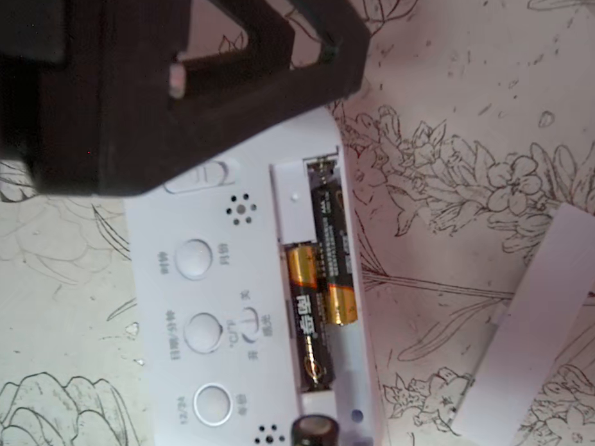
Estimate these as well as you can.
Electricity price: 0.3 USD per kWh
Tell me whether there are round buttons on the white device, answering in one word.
Yes
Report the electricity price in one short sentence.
The electricity price is 0.3 USD per kWh.
distance camera the alarm at pixel (241, 273)
14.1cm
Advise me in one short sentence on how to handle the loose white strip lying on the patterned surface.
Grip it gently by its long edges so the thin plastic doesn't bend or snap.
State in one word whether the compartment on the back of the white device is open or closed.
Open
Could you tell me the width of the white compartment cover at pixel (542, 326)?
2.6cm
